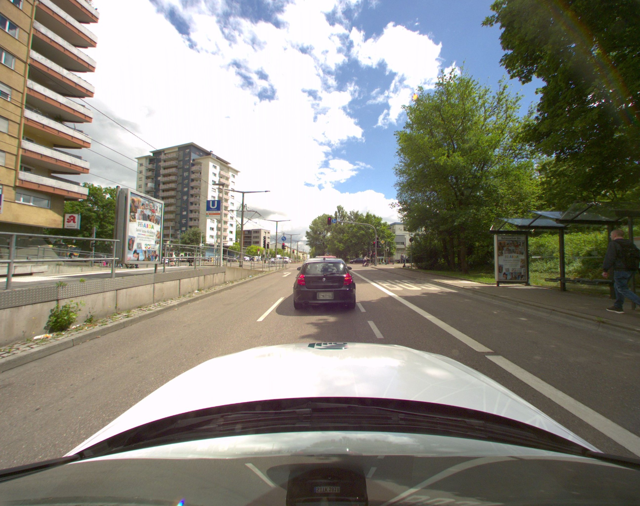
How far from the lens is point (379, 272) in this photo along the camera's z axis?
787 inches

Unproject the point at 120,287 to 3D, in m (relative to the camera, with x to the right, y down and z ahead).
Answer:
(-4.84, 0.85, 5.69)

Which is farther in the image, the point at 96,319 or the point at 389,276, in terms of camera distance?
the point at 389,276

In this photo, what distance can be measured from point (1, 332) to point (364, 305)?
6.93 m

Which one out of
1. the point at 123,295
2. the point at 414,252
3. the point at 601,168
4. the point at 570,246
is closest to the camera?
the point at 123,295

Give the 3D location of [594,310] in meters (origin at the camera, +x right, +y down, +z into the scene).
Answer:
(6.23, 1.34, 5.52)

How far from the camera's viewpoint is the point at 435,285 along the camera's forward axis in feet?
36.7

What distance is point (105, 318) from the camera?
5162 millimetres

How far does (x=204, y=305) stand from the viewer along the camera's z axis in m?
7.16

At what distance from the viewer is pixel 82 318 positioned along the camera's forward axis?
4.83m

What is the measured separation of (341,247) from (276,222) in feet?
65.0

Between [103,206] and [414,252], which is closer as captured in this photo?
[414,252]

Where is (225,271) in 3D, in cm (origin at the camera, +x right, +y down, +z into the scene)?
(-481, 95, 1164)

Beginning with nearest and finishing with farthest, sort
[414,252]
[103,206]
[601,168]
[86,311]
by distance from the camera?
[86,311] → [601,168] → [414,252] → [103,206]

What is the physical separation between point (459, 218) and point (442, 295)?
740 centimetres

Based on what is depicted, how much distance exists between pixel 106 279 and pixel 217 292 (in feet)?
13.6

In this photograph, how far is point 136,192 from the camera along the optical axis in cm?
618

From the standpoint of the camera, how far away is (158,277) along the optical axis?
7002 millimetres

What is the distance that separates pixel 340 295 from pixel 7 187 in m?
31.3

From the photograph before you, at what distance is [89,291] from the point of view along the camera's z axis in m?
4.94

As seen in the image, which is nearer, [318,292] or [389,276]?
[318,292]

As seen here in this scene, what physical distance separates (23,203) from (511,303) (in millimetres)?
35752

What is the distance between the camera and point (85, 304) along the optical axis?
4751 millimetres
